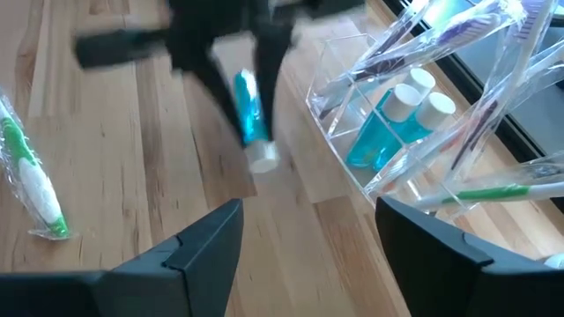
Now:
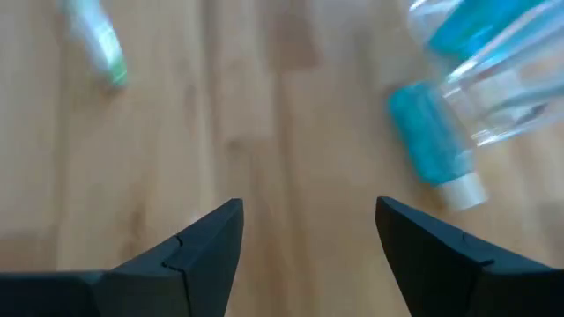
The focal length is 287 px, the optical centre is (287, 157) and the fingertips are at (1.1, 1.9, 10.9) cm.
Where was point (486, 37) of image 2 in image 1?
[385, 157]
